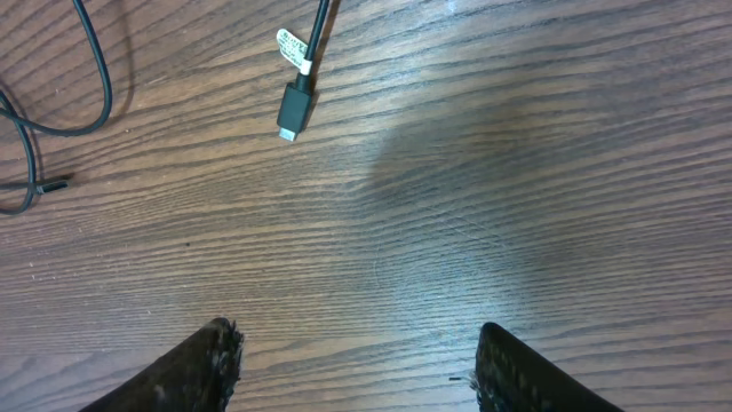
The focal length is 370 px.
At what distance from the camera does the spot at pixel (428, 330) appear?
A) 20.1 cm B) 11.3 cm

A

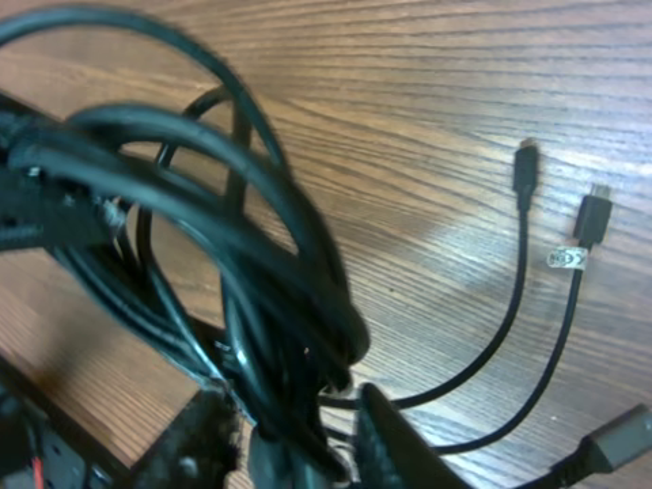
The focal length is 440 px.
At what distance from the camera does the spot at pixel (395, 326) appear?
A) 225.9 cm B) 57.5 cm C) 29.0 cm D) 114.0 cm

C

